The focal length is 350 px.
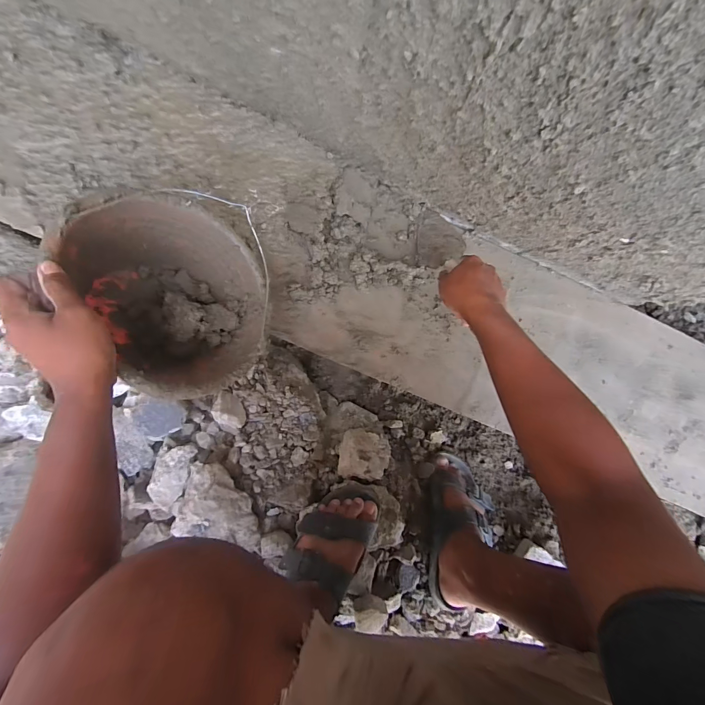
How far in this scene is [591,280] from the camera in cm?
63.7

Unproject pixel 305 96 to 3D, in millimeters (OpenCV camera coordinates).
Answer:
(-62, -339, 458)

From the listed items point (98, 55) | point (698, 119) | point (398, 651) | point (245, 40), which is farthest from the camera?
point (98, 55)

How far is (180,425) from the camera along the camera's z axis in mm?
552

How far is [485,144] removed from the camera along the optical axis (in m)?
0.394

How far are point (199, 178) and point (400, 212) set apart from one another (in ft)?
1.147

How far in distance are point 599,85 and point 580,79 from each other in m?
0.016

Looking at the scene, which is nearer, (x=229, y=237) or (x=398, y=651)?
(x=398, y=651)

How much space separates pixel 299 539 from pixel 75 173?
0.668 metres

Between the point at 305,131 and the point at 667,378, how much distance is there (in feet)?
2.724

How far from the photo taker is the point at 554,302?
2.219 feet

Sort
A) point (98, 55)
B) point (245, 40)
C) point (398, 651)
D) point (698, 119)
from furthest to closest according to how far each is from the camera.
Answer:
point (98, 55) > point (245, 40) > point (398, 651) > point (698, 119)

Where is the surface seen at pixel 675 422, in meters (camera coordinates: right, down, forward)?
(0.648, 0.141, 0.694)

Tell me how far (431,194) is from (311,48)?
0.912 ft

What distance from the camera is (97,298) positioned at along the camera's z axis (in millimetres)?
490

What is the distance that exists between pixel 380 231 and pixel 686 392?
691 mm

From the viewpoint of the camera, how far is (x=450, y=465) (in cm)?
67.3

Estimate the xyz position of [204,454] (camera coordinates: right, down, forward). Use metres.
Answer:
(-0.241, 0.166, 0.564)

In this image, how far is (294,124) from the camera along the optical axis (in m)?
0.549

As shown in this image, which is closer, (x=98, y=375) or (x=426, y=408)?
(x=98, y=375)

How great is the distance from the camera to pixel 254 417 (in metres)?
0.563

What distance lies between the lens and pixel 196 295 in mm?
527

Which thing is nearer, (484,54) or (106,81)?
(484,54)
